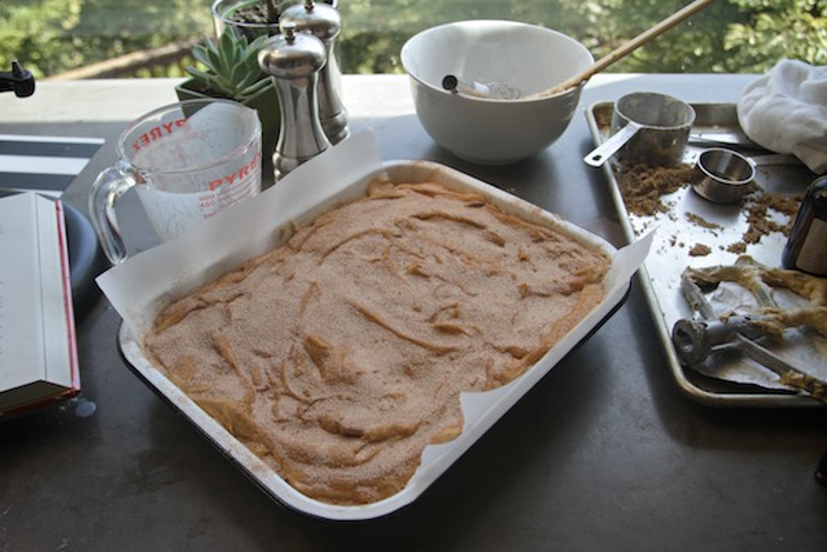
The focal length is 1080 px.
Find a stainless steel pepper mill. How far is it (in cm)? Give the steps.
Pixel: (295, 95)
Opposite edges: (292, 22), (298, 164)
Size in pixels = sqrt((298 - 292)^2 + (164 - 22)^2) = 142 px
Real size: about 14.5 cm
Distance from the camera = focal length * real size / size in pixels = 1080 * 14.5 / 142 = 110.3 cm
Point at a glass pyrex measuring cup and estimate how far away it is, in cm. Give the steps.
Pixel: (179, 169)
Opposite edges: (93, 222), (258, 119)
Size in pixels = sqrt((258 - 93)^2 + (222 - 119)^2) = 195 px
Real size: about 19.2 cm
Distance from the camera = focal length * real size / size in pixels = 1080 * 19.2 / 195 = 106.3 cm
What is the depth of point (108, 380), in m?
0.993
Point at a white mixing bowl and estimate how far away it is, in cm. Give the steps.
Pixel: (501, 66)
Opposite edges: (410, 80), (579, 91)
Size in pixels = sqrt((579 - 410)^2 + (91 - 80)^2) = 169 px
Real size: about 19.7 cm
Distance from the camera = focal length * real size / size in pixels = 1080 * 19.7 / 169 = 125.9 cm
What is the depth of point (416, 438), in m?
0.891
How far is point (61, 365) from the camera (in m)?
0.931
